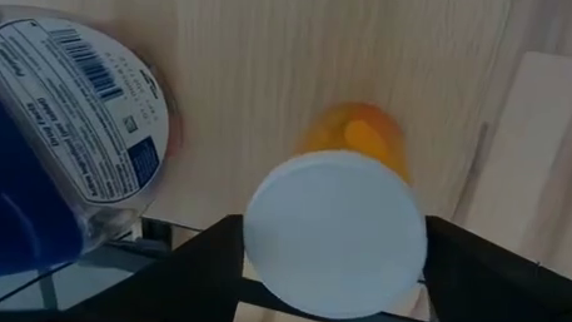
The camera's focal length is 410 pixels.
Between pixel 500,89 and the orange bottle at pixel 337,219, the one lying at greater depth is pixel 500,89.
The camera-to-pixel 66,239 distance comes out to 11.0cm.
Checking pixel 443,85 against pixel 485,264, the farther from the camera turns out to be pixel 443,85.
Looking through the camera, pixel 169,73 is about 16.3cm away.
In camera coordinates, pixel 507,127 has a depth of 27.8cm.
